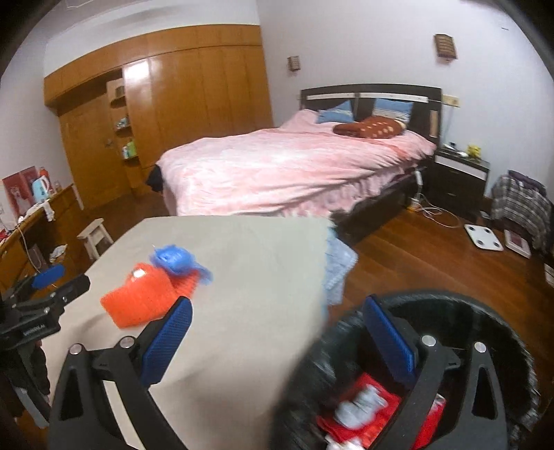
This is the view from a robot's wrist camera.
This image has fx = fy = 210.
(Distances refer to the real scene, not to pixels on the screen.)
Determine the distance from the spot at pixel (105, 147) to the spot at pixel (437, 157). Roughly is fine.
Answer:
approx. 4.2 m
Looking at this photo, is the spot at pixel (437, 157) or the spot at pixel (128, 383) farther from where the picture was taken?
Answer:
the spot at pixel (437, 157)
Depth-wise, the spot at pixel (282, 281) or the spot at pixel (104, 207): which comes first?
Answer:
the spot at pixel (282, 281)
